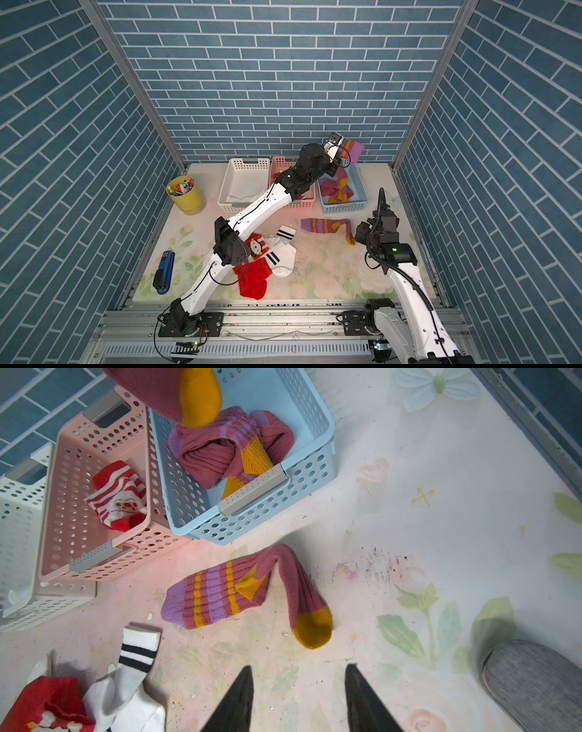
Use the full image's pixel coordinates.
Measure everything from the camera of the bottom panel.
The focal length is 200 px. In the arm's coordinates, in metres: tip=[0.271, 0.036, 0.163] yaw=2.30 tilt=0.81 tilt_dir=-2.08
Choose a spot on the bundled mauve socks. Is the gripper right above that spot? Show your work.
Bundled mauve socks: pixel (220, 453)
Spot straight below the gripper: (336, 642)
Error right in the picture ≈ -0.152 m
Error up in the picture ≈ 0.241 m
Picture right, in the arm's axes = (cos(yaw), sin(yaw)) = (cos(2.30), sin(2.30)) = (-0.666, 0.746)
Picture up, in the arm's axes = (-sin(yaw), cos(yaw)) = (-0.746, -0.666)
Move = error right × picture right + error up × picture up = -0.152 × (-0.666, 0.746) + 0.241 × (-0.746, -0.666) = (-0.079, -0.274) m
Target = tip + move = (0.271, 0.036) + (-0.079, -0.274) = (0.192, -0.238) m
Distance to move = √((-0.079)² + (-0.274)²) = 0.285 m
Lined up (within 0.02 m)? 0.285 ≥ 0.02, so no
